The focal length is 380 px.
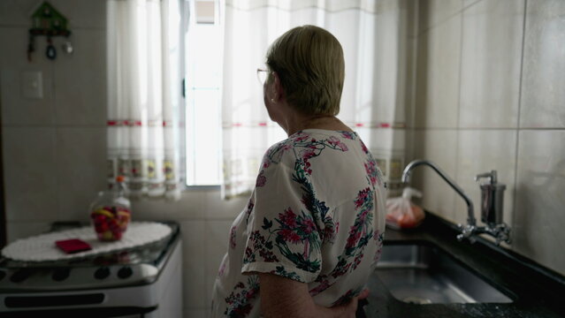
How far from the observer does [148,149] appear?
1738 mm

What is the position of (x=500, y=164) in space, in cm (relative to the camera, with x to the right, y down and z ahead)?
(71, 2, 123)

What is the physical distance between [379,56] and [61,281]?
157 centimetres

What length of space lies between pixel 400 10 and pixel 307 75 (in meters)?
1.27

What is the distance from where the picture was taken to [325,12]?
1.75 metres

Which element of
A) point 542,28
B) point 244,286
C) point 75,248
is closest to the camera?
point 244,286

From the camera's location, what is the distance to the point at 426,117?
1.79m

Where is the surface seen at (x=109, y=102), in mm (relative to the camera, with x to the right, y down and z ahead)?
(-777, -256, 1696)

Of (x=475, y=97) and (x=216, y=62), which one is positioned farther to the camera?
(x=216, y=62)

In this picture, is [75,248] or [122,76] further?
[122,76]

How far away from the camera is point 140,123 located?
1.72 meters

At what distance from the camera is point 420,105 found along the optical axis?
1.85 m

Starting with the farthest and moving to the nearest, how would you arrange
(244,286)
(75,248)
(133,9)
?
(133,9), (75,248), (244,286)

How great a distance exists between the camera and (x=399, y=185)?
6.05ft

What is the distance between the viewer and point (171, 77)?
5.72 feet

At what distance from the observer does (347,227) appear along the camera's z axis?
0.73 m

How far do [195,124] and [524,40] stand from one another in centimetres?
133

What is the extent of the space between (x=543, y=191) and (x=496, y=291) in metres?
0.32

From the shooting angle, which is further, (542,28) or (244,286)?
(542,28)

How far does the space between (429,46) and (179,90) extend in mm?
1201

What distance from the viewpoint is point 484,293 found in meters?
1.17

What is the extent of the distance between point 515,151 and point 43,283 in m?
1.54

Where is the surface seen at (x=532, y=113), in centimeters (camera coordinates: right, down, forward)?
(72, -13, 108)
